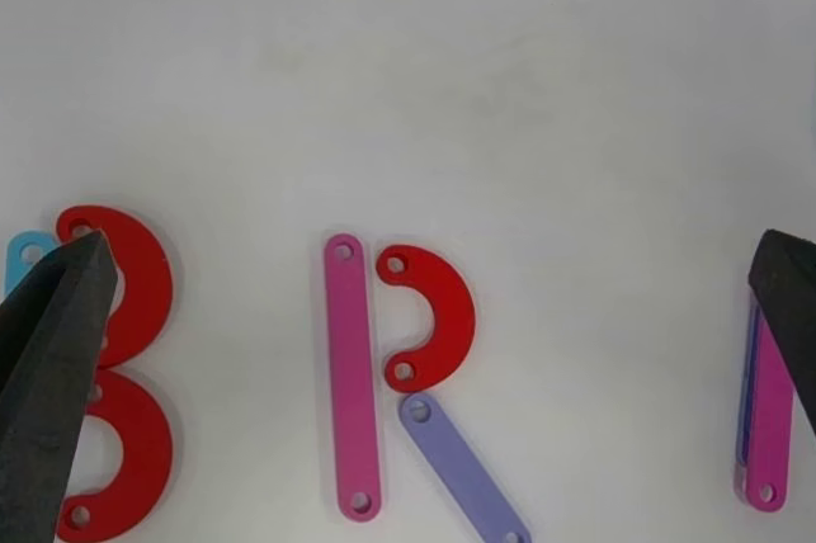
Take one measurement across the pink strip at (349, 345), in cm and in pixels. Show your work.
Physical size ≈ 13.0 cm
Endpoints: (344, 233), (359, 520)
Apparent size = sqrt((359 - 344)^2 + (520 - 233)^2) = 287 px
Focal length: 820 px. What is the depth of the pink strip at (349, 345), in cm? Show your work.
Distance = focal length * physical size / apparent size = 820 * 13.0 / 287 = 37.1 cm
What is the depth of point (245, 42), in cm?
40.2
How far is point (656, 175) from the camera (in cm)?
42.7
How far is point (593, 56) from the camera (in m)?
0.438
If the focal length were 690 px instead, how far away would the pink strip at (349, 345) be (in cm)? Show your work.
Distance = focal length * physical size / apparent size = 690 * 13.0 / 287 = 31.3 cm
